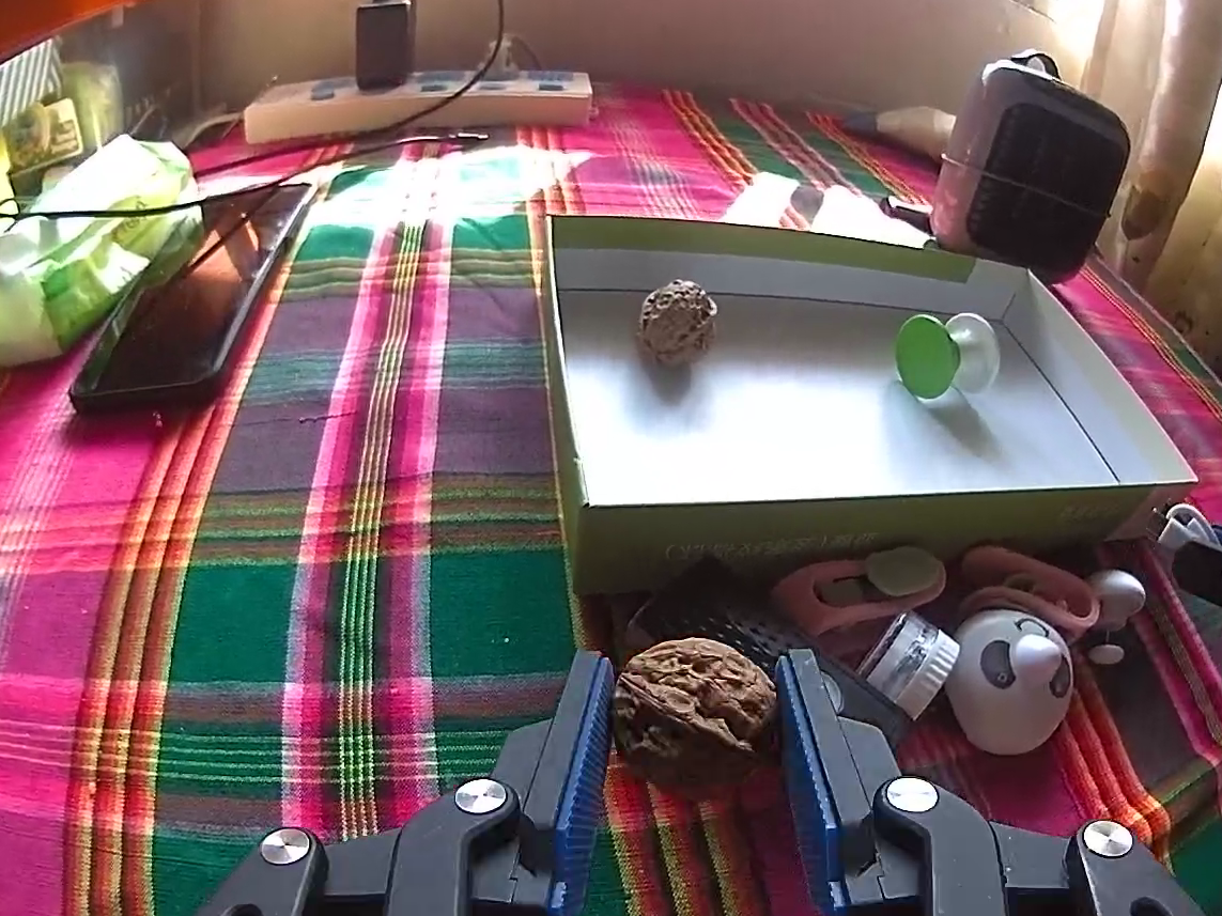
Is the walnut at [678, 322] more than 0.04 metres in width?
No.
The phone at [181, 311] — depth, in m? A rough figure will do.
0.20 metres.
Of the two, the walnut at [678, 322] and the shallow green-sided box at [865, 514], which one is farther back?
The walnut.
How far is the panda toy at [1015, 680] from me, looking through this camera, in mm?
155 millimetres.
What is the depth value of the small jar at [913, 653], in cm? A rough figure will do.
15 centimetres.
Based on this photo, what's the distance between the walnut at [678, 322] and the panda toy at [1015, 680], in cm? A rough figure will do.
15 centimetres.
